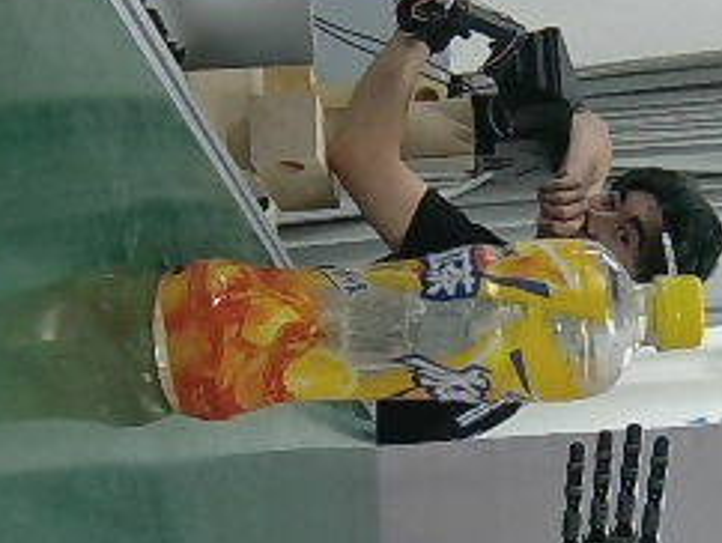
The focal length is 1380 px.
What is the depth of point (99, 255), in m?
0.485
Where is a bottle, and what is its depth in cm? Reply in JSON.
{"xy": [544, 320], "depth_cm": 60.0}
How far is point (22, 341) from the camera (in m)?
0.402
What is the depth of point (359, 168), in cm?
190.7
